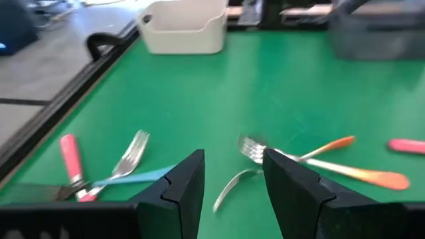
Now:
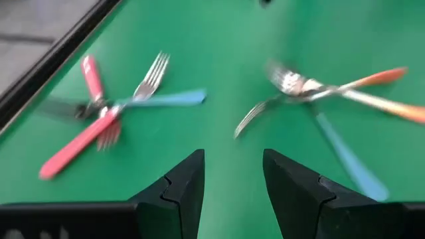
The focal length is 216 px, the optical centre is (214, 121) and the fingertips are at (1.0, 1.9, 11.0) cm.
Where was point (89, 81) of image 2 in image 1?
[68, 162]
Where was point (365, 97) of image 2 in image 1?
[326, 164]
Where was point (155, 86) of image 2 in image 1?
[135, 163]
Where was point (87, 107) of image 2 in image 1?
[64, 190]
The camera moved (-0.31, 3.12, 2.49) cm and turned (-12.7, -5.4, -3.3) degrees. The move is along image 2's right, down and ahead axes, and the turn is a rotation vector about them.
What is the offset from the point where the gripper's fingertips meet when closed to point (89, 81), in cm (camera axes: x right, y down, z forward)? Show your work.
Same point in image 1: (68, 162)
Lens distortion: small
Corrected for the turn = (68, 162) rotated by (12.7, 5.4, 3.3) degrees = (97, 105)
Shift in y = 105 - 81 = 24 px
Pixels from centre = 105 - 121 = -16 px
Depth = (focal length * move down - pixels from centre * move ahead) / shift = (216 * 3.12 - (-16) * 2.49) / 24 = (673.92 - (-39.84)) / 24 = 713.76 / 24 = 29.7 cm
Right of the camera: about -17.3 cm
Down from the camera: about -5.5 cm
From the fingertips = (right, down, depth) - fingertips = (-17.3, -5.5, 29.7) - (1.0, 1.9, 11.0) = (-18.3, -7.4, 18.7) cm
Would closing now pinch that exact spot? no
